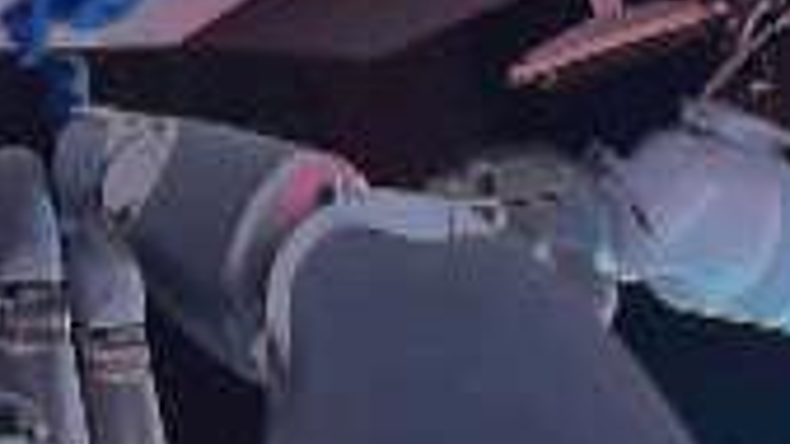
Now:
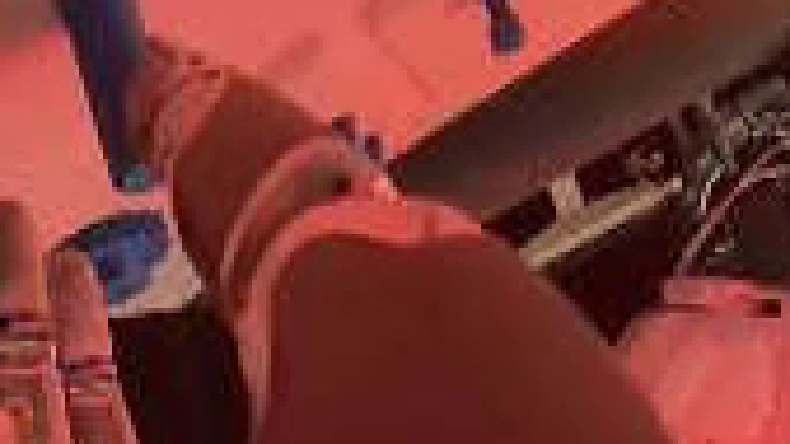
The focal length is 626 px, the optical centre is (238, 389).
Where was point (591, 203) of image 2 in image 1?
[629, 6]
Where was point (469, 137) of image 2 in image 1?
out of view
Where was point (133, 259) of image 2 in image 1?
out of view
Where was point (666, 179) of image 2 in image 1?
[710, 0]
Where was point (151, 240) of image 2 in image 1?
out of view
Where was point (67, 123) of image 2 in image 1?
out of view
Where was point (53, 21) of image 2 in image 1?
out of view
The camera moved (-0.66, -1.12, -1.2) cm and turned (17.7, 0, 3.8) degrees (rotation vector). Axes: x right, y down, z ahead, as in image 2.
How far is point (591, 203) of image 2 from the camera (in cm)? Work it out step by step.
Same point in image 1: (629, 6)
Lens distortion: too large to triangulate
Estimated depth ≈ 149.2 cm
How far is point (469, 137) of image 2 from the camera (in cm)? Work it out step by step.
Same point in image 1: out of view, so can't triangulate
Estimated depth ≈ 37.5 cm
